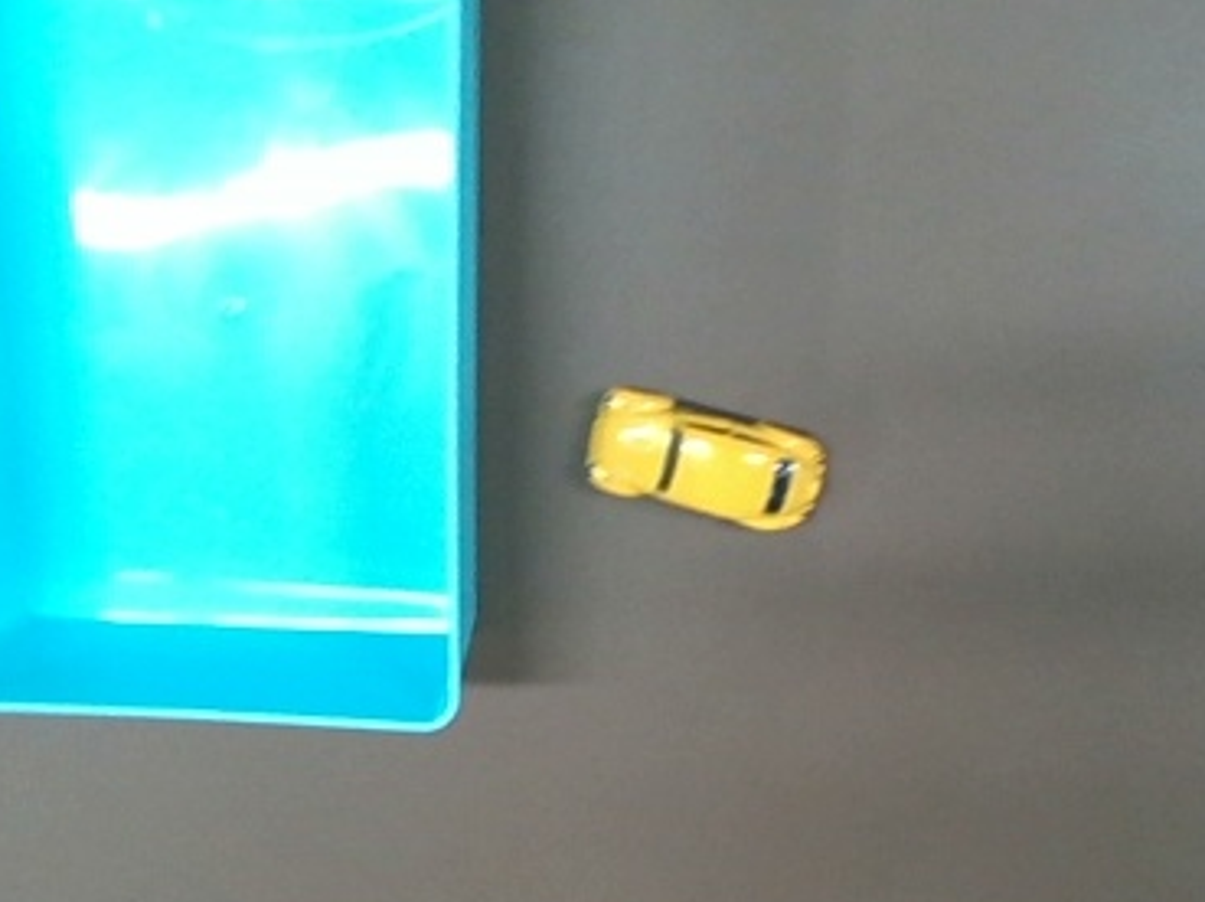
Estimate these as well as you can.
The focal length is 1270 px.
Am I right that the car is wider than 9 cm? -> No
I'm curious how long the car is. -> Approx. 10.6 cm
